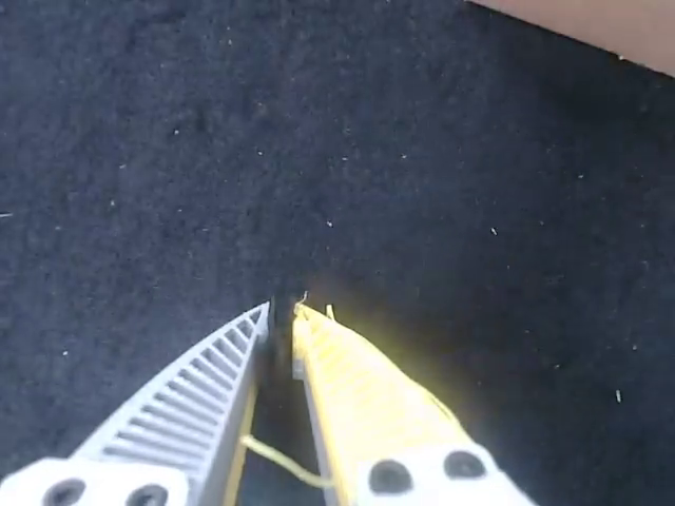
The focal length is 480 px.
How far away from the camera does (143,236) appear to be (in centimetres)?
13.6

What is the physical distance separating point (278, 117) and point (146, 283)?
6.0cm

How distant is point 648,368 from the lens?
0.454 ft

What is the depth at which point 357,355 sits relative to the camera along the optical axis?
0.111m

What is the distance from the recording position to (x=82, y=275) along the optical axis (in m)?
0.135

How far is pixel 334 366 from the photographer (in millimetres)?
110

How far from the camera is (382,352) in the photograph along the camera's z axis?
0.444 feet

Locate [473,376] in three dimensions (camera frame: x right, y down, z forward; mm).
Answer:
(41, 37, 136)

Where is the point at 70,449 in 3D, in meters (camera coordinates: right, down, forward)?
(-0.071, 0.056, 0.133)

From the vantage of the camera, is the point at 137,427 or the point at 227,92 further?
the point at 227,92

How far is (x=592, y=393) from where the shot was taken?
13.6cm

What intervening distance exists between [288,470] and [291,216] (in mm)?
69

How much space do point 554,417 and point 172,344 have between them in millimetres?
109

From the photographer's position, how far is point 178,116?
0.138m

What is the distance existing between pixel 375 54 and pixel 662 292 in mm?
109

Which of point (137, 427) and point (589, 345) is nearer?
point (137, 427)

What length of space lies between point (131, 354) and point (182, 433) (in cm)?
5.5

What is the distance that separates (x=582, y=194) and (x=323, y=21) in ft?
0.297

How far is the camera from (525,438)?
13.5 centimetres

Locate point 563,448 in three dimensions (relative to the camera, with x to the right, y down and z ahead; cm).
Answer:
(6.7, 5.7, 13.5)
